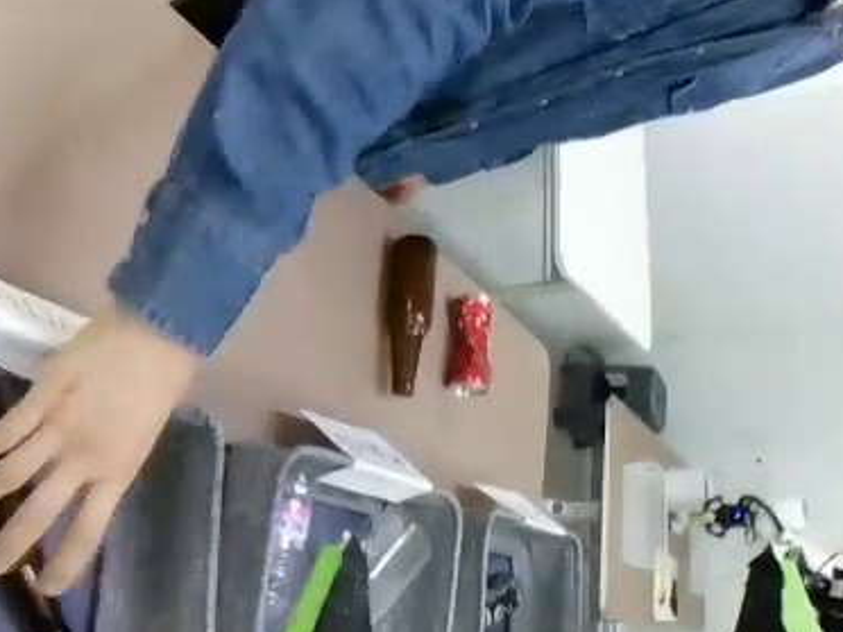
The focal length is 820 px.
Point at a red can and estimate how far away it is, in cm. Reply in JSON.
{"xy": [467, 361], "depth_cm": 104.9}
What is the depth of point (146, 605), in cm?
55.6
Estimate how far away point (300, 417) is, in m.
0.797
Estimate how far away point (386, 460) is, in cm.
78.1
